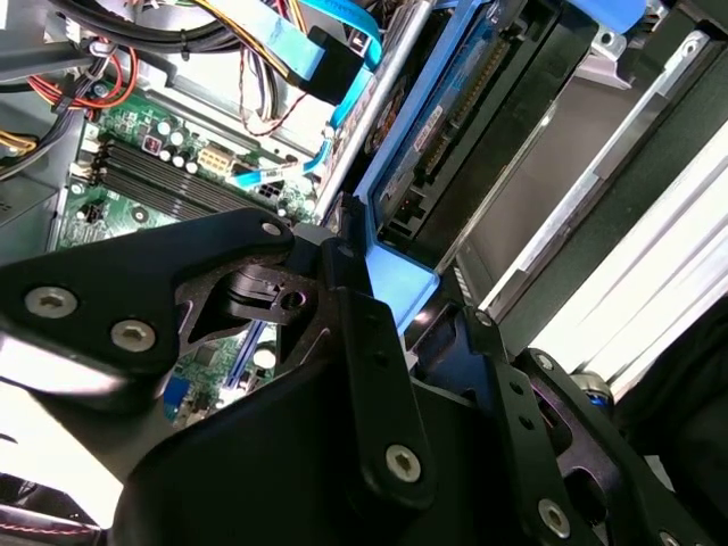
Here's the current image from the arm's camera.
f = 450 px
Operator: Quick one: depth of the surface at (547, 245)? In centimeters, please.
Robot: Roughly 17.4 cm
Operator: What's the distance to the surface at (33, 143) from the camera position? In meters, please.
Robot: Roughly 0.270 m
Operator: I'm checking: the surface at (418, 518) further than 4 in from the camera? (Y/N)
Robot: N
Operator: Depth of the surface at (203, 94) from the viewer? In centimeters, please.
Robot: Roughly 29.3 cm
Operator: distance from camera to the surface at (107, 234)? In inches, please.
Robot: Roughly 13.1 in
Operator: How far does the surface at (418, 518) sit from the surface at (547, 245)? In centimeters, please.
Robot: Roughly 13.7 cm
